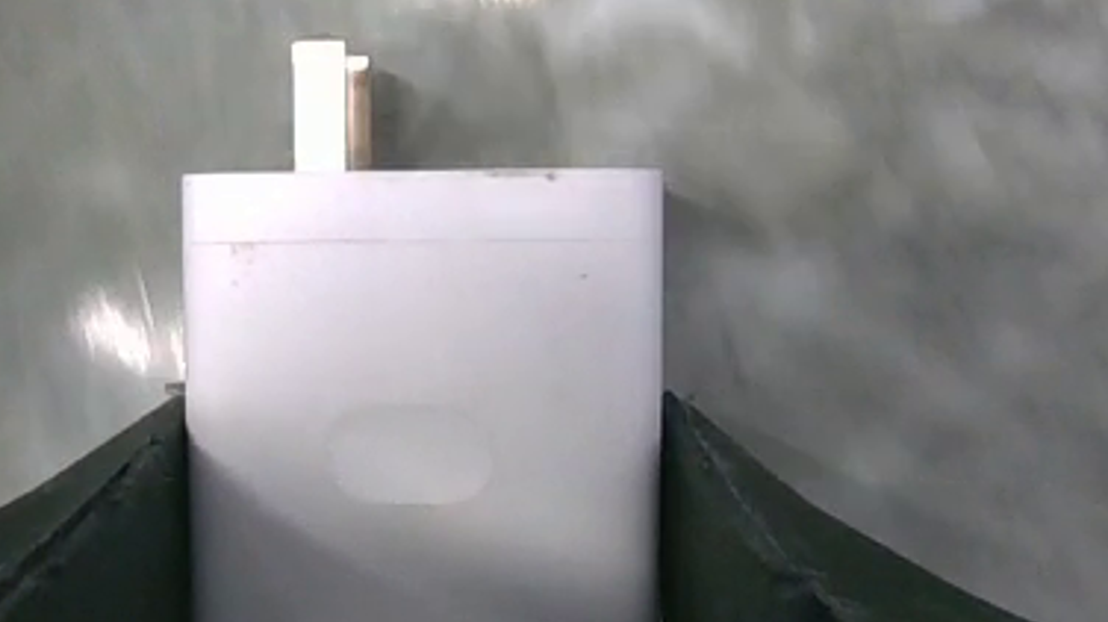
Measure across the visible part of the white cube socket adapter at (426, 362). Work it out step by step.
Physical size ≈ 5.2 cm
Edge pixels: (187, 362), (661, 362)
Size in pixels = 661 - 187 = 474 px
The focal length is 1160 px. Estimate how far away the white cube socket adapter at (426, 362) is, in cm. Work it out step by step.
Distance from the camera = focal length × physical size / size in pixels = 1160 × 5.2 / 474 = 12.7 cm
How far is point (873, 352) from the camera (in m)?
0.15
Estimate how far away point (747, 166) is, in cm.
15.1
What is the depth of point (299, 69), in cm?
13.5
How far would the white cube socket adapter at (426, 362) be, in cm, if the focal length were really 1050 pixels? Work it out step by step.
Distance from the camera = focal length × physical size / size in pixels = 1050 × 5.2 / 474 = 11.5 cm
